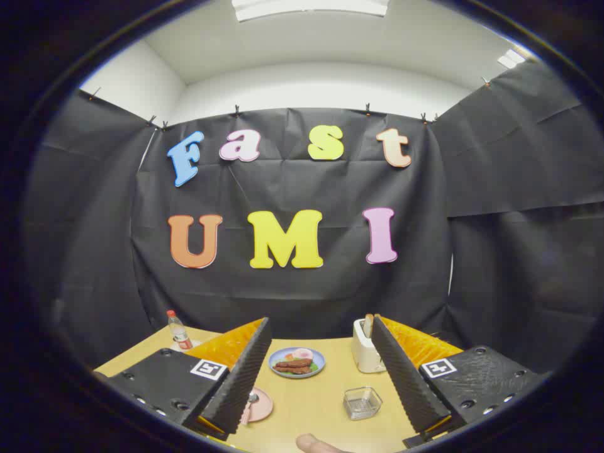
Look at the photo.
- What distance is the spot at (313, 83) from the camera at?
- 117.1 cm.
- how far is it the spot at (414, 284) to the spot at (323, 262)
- 50.2 cm.
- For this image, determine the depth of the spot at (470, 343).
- 56.4 cm.
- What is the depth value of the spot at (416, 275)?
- 89.6 cm.
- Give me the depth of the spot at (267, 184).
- 101.4 cm.
